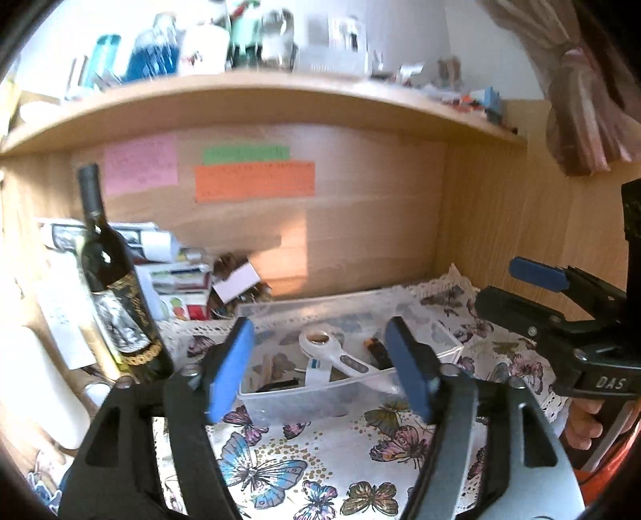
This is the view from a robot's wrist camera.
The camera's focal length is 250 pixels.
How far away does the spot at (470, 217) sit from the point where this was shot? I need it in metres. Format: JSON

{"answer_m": 0.444}

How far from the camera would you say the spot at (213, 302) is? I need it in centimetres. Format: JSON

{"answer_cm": 35.7}

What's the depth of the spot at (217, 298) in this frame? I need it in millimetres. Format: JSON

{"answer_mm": 359}

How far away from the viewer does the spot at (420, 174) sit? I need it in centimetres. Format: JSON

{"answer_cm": 47.8}

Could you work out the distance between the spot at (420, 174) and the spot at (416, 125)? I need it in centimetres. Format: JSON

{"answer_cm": 18.7}

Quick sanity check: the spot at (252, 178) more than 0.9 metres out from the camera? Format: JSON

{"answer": false}

